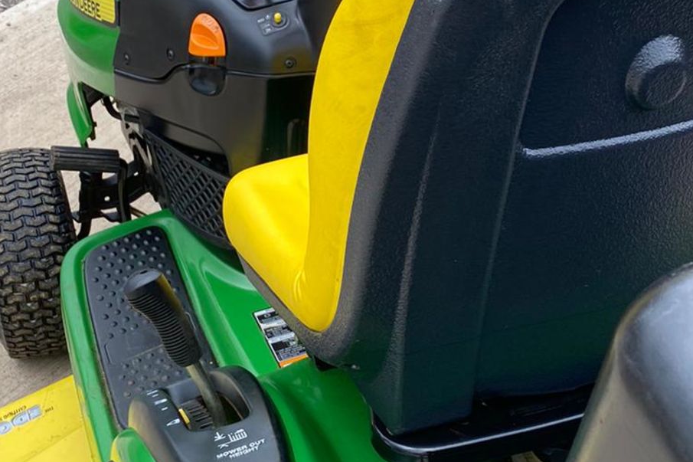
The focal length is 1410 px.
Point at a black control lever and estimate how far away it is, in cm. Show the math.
Location: (175, 333)
Edge pixels: (138, 271), (226, 421)
Apparent size = sqrt((226 - 138)^2 + (421 - 271)^2) = 174 px
Real size: about 18.6 cm
Distance = focal length * real size / apparent size = 1410 * 18.6 / 174 = 150.7 cm
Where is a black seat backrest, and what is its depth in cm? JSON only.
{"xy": [600, 120], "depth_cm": 104.8}
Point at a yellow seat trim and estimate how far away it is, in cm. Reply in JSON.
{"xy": [365, 49], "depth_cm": 101.4}
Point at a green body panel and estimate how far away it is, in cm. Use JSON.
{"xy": [331, 460], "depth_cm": 123.2}
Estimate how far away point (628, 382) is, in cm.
72.8
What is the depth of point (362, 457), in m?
1.25
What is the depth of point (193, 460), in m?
1.16
